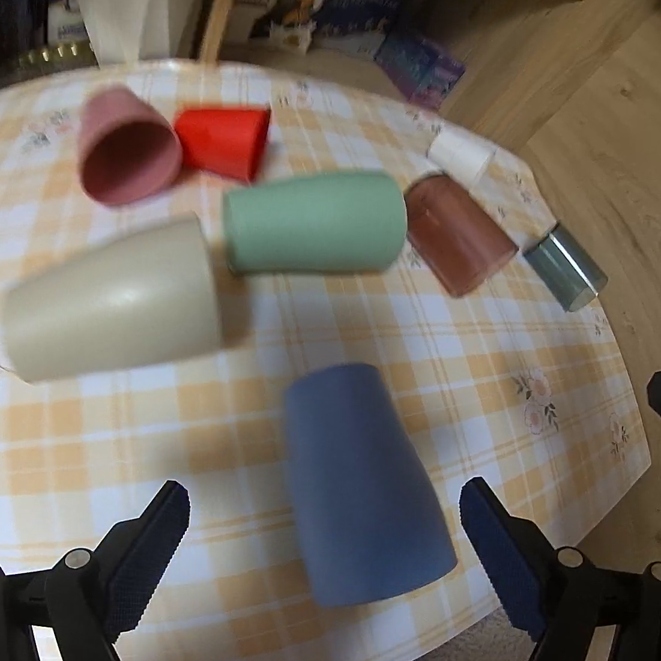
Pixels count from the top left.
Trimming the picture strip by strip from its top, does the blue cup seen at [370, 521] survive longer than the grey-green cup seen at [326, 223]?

Yes.

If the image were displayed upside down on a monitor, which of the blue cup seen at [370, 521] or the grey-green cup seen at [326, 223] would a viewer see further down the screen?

The grey-green cup.

